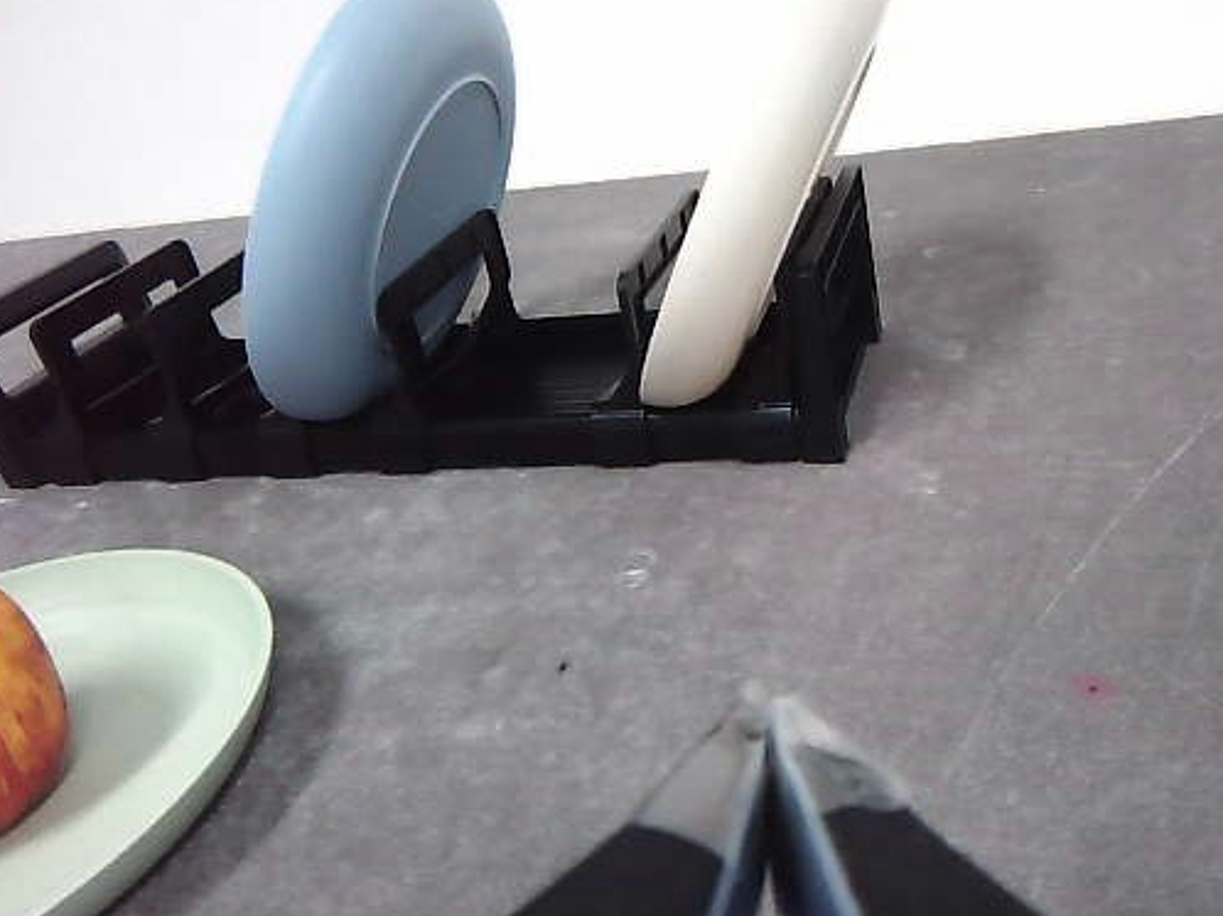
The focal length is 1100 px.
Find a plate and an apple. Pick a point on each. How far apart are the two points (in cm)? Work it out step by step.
Plate: at (138, 735), depth ≈ 34.9 cm
Apple: at (3, 710), depth ≈ 29.9 cm
Difference in the image plane ≈ 1.9 cm
Depth difference = 34.9 − 29.9 = 5.0 cm
Total distance = √(difference in the image plane² + depth difference²) = √(1.9² + 5.0²) = 5.3 cm
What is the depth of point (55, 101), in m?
0.837
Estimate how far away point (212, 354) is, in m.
0.496
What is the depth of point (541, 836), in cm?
28.9
